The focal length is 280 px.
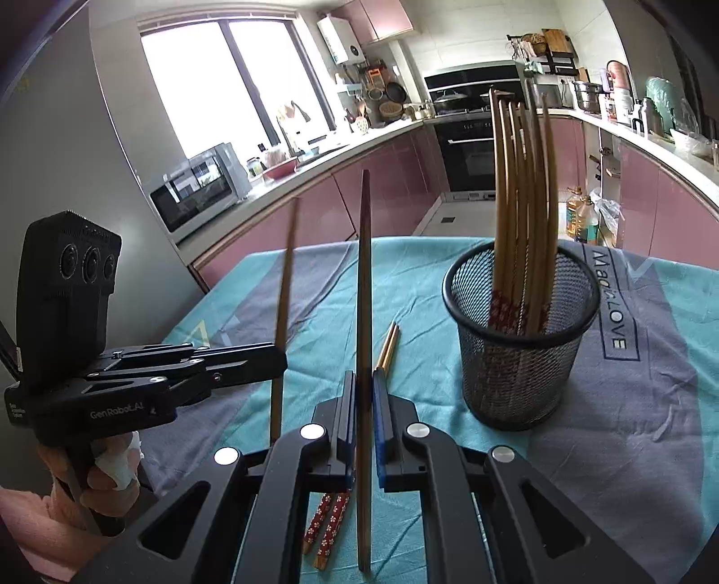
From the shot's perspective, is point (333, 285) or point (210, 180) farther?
point (210, 180)

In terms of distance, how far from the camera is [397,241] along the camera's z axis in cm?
37.8

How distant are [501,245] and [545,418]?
122mm

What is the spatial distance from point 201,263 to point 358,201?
84.6 cm

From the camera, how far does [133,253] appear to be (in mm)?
447

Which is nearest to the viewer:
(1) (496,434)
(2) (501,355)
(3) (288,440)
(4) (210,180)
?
(3) (288,440)

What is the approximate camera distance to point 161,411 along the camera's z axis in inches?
3.37

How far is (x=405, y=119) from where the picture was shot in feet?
7.024

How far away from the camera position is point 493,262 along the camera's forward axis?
166mm

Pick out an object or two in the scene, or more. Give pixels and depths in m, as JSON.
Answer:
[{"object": "cup", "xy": [521, 350], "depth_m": 0.104}]

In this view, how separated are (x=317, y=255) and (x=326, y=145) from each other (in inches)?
67.67

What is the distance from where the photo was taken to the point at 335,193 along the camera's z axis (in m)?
1.122

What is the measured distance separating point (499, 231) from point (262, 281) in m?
0.401

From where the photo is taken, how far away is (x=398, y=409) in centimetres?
9.4

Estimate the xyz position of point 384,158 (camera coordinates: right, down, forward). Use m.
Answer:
(0.145, -0.915, 1.474)

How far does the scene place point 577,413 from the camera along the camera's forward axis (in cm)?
13.9

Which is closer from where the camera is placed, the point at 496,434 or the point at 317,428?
the point at 317,428

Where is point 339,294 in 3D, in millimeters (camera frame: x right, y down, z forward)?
(-27, -20, 350)
